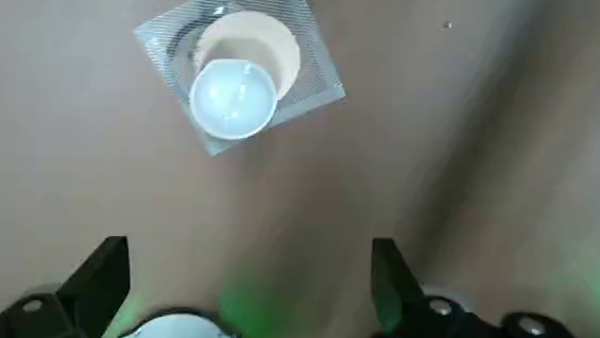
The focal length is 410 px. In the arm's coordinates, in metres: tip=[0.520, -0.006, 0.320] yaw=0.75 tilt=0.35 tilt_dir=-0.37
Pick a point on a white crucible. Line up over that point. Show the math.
White crucible: at (235, 99)
Spot straight below the gripper: (231, 81)
Gap right in the image ≈ 0.002 m
Gap up in the image ≈ -0.015 m
Image right, in the arm's axes = (cos(yaw), sin(yaw)) = (cos(0.75), sin(0.75)) = (0.732, 0.682)
Image up, in the arm's axes = (-sin(yaw), cos(yaw)) = (-0.682, 0.732)
Move = gap right × image right + gap up × image up = 0.002 × (0.732, 0.682) + (-0.015) × (-0.682, 0.732) = (0.012, -0.010) m
Goal = tip + move = (0.520, -0.006) + (0.012, -0.010) = (0.532, -0.016) m
Length of the move = √(0.012² + (-0.010)²) = 0.016 m
Lined up to begin with (within 0.02 m)? 0.016 < 0.02, so yes
